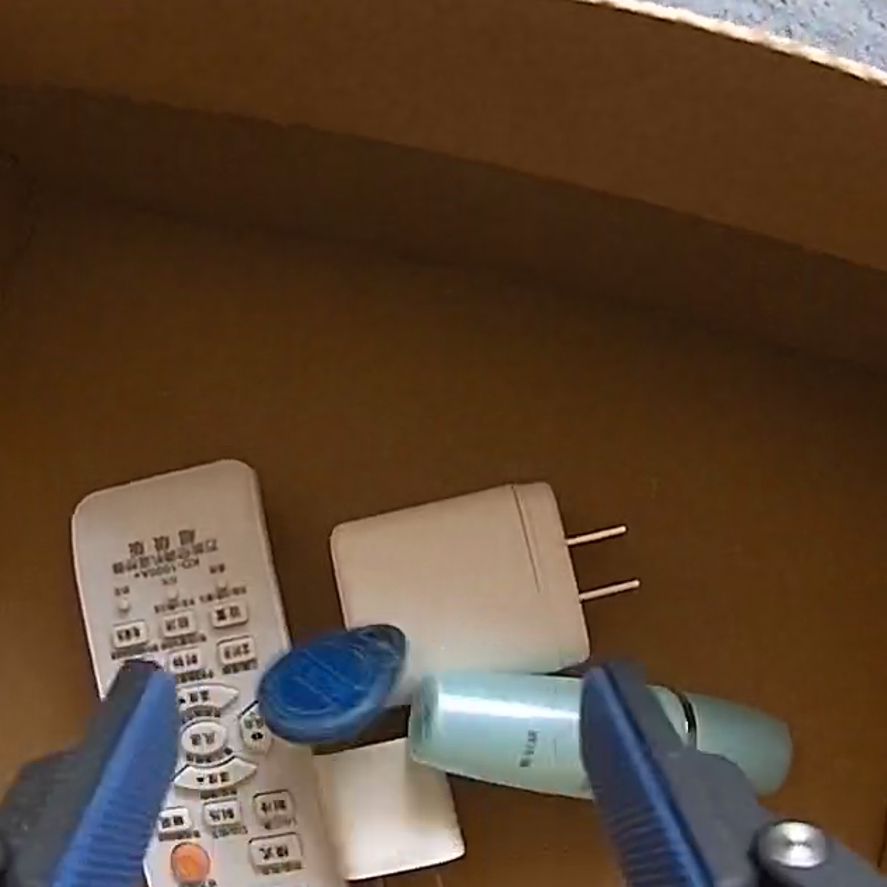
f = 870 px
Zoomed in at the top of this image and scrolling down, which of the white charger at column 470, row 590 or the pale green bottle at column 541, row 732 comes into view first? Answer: The white charger.
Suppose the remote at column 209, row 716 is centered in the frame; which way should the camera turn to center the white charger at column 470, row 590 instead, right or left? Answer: Right.
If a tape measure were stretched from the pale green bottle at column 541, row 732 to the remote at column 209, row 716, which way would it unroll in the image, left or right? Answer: Left.
